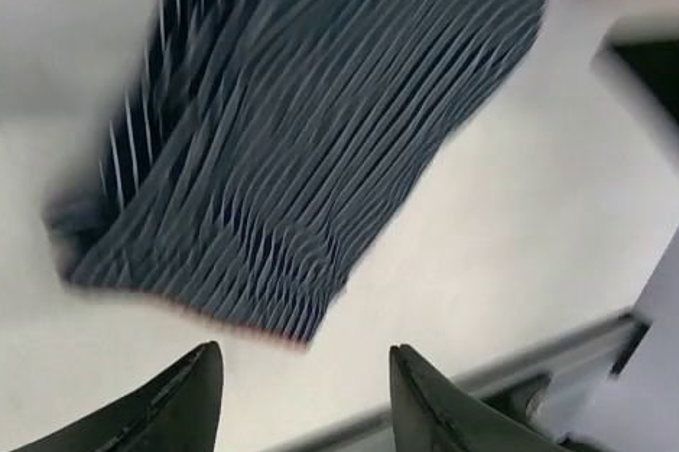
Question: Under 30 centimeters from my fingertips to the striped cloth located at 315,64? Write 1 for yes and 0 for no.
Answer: 1

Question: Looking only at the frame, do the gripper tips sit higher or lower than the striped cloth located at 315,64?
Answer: lower

